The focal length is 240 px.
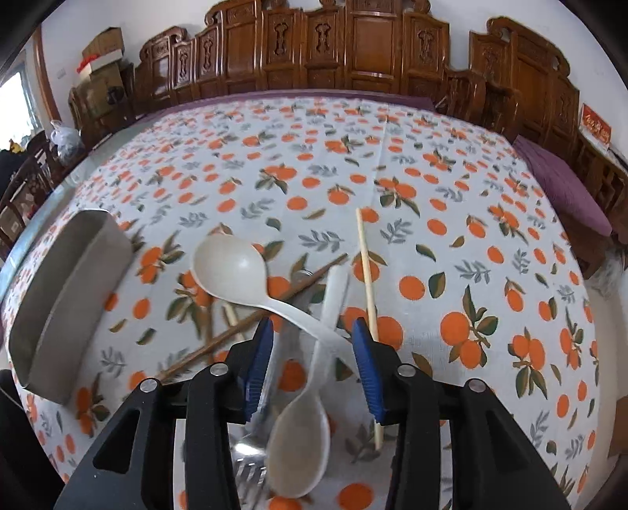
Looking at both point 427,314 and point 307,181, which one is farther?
point 307,181

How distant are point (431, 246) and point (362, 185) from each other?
10.2 cm

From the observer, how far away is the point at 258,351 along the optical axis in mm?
90

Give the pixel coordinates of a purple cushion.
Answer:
(561,192)

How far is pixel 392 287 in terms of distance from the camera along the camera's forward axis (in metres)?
0.172

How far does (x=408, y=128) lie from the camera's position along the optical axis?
0.354 m

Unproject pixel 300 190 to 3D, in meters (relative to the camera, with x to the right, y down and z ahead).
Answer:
(-0.013, -0.079, 0.247)

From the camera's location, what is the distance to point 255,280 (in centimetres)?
17.3

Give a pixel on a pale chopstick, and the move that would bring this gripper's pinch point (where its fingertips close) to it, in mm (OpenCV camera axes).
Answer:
(367, 283), offset (39, -23, 43)

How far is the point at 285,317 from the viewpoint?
153 mm

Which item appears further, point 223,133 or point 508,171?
point 223,133

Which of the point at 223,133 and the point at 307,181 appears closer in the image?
the point at 307,181

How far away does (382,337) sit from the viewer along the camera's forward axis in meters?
0.150

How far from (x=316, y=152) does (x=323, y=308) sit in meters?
0.223

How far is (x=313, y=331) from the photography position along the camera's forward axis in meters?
0.145

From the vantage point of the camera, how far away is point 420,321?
0.154m

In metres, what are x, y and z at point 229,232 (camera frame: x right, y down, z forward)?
(-0.078, -0.030, 0.216)

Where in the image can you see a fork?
[251, 471]

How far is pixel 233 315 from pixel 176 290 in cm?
6.2

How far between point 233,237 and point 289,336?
0.093 meters
